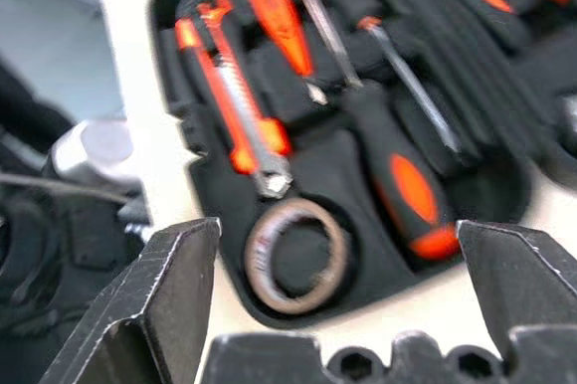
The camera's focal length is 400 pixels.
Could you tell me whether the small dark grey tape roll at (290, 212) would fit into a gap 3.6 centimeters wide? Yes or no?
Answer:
no
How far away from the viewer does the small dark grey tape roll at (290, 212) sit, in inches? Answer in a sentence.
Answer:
Relative to the camera, the small dark grey tape roll at (290, 212) sits at a depth of 7.3 inches.
